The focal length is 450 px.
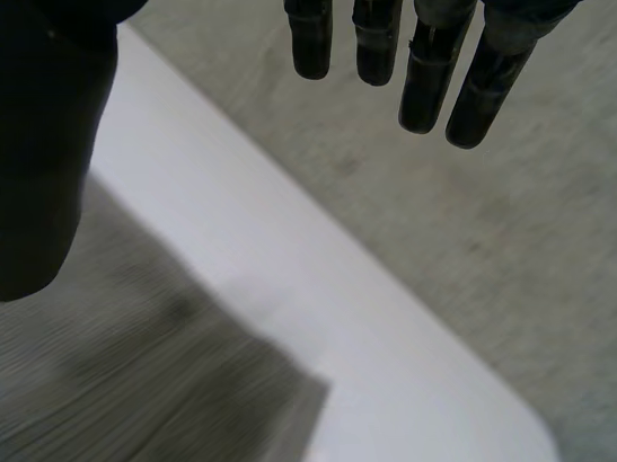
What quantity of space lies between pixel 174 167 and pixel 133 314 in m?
0.212

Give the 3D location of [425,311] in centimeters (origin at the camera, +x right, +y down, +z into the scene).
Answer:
(16.1, 11.1, 61.6)

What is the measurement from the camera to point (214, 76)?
684 mm

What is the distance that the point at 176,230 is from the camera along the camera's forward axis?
0.380 m

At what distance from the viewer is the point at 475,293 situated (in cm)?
60.5

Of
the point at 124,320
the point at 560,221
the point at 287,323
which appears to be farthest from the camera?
the point at 560,221

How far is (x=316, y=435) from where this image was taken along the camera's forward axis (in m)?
0.311

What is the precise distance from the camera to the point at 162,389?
26.2 centimetres

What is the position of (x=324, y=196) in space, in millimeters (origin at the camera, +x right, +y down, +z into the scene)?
(23, -50, 656)

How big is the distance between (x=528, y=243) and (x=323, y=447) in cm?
40.0

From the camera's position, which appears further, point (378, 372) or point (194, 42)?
point (194, 42)

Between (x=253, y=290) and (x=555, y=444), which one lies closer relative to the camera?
(x=253, y=290)

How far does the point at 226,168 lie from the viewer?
21.36 inches

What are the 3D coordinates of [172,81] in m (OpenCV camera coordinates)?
(-0.202, -0.221, 0.653)

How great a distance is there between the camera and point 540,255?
0.568 meters

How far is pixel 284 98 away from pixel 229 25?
0.460 ft

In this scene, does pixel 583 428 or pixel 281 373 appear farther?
pixel 583 428

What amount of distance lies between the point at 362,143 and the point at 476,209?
0.571ft

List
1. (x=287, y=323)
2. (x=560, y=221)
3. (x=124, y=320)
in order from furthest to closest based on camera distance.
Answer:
(x=560, y=221)
(x=287, y=323)
(x=124, y=320)

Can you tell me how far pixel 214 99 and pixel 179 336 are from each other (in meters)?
0.482

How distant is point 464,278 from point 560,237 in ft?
0.410

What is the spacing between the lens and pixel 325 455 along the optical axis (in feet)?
0.988

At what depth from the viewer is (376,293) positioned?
1.818 ft
